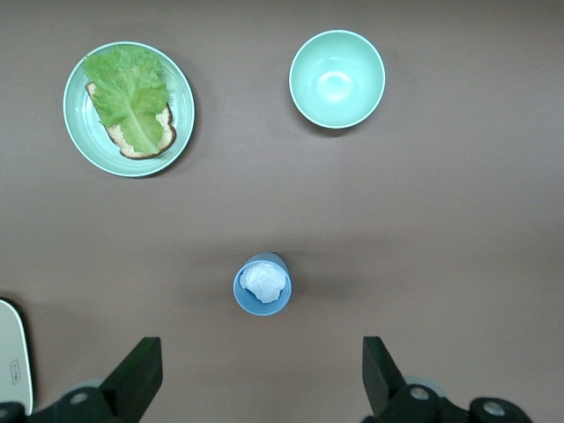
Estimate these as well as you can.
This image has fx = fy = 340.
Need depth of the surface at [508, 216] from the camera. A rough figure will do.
About 55 cm.
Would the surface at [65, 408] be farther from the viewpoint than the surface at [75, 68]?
No.
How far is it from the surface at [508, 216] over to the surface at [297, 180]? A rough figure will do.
About 35 cm.
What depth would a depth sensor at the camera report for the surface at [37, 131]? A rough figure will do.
About 54 cm.
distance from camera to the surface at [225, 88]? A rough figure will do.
About 53 cm.
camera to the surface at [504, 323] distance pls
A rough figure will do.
About 57 cm.
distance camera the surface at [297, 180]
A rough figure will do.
About 55 cm.
